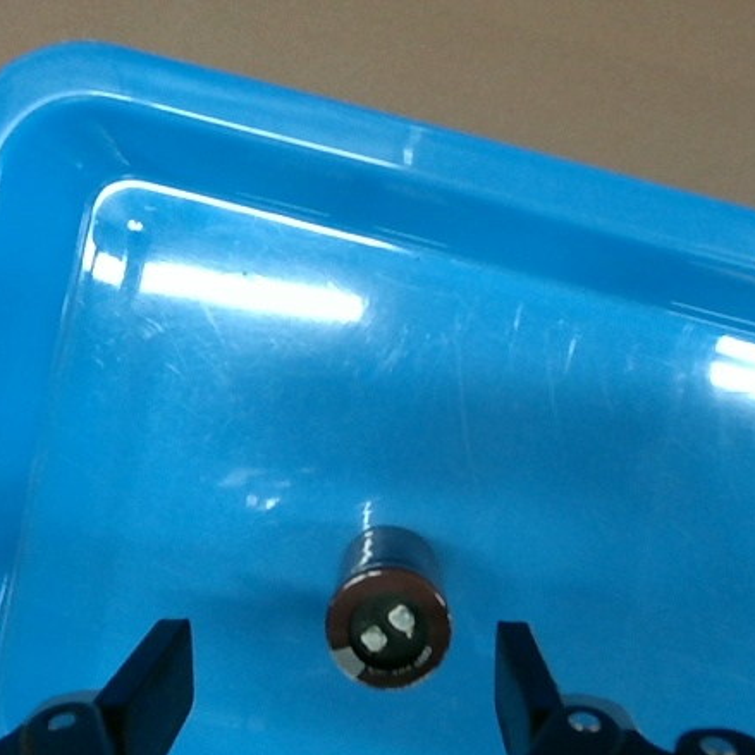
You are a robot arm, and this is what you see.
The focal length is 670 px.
After exchanging the two side halves of this picture, would the left half contain the part of the blue tray at (x=238, y=322)?
No

If one sentence says the blue tray at (x=238, y=322) is not left of centre and another says the blue tray at (x=238, y=322) is not right of centre, which sentence is wrong, the second or the first?
The first

